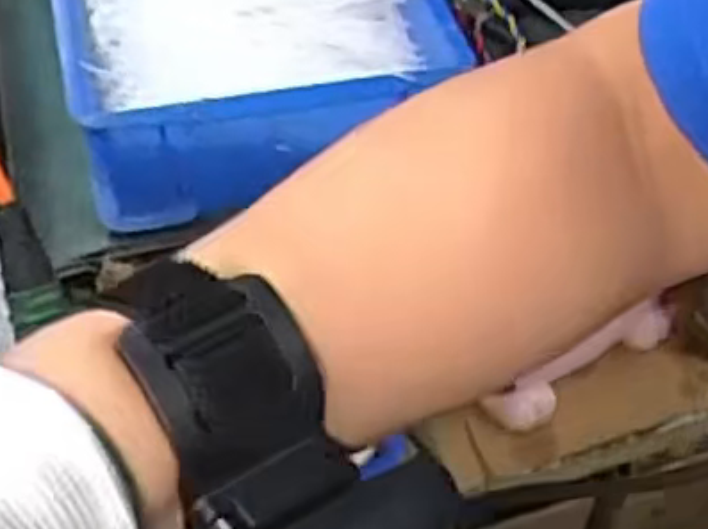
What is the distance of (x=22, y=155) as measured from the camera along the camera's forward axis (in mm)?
689

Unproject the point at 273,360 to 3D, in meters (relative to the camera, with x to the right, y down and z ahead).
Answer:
(-0.017, 0.021, 0.241)

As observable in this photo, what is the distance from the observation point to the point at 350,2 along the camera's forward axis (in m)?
0.63

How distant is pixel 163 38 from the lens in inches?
24.63

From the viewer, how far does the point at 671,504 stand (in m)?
1.22

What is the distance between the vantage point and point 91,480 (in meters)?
0.22

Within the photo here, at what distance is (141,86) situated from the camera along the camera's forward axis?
0.62 metres

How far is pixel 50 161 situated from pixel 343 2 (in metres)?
0.20

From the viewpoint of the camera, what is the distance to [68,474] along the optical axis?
0.723 feet

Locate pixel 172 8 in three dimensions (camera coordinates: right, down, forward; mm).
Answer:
(-103, -148, 640)

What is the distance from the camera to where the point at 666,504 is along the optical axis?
120.9 cm

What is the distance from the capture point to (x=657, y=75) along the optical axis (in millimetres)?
283

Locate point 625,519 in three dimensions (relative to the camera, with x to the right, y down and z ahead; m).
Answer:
(0.309, 0.291, 1.218)

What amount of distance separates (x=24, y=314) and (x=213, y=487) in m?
0.29
